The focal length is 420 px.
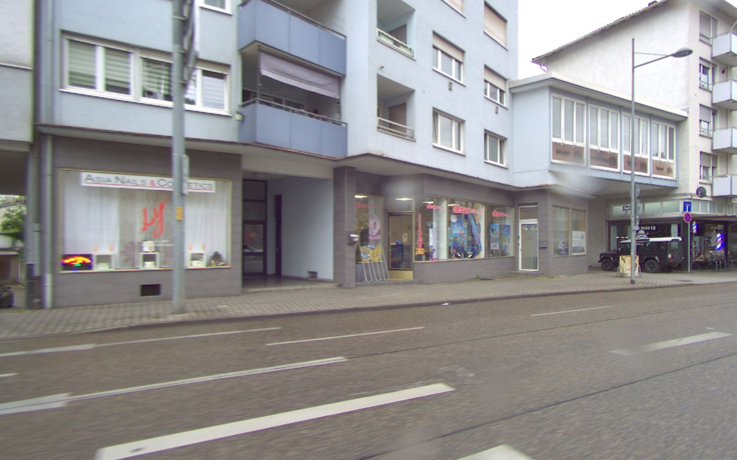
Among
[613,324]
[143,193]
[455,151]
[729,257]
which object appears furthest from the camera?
[729,257]

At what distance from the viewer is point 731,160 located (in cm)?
2756

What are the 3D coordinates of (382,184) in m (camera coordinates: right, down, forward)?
(0.53, -1.63, 15.55)

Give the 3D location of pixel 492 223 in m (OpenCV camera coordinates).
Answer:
(5.68, -0.31, 19.02)

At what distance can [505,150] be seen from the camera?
65.9 feet

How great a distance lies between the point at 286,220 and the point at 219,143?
491 centimetres

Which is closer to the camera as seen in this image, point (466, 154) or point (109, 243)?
point (109, 243)

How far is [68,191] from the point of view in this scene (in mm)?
10390

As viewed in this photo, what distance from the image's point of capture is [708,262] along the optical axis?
26479mm

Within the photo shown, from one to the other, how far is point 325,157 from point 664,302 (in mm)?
9988

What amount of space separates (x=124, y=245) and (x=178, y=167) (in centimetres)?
318

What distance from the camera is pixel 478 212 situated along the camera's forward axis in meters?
18.4

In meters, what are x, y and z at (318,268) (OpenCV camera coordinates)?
(-1.73, 1.29, 14.46)

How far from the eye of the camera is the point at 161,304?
10.0m

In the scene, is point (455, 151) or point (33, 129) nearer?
point (33, 129)

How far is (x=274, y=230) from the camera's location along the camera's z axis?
17.0 meters

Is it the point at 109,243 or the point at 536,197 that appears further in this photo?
the point at 536,197

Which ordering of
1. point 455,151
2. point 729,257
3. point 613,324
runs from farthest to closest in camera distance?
point 729,257, point 455,151, point 613,324

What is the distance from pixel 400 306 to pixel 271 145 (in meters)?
5.45

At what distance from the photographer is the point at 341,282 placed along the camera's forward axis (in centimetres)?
1369

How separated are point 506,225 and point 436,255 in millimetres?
6309

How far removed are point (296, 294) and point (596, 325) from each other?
7402mm

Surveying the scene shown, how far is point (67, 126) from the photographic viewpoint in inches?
379
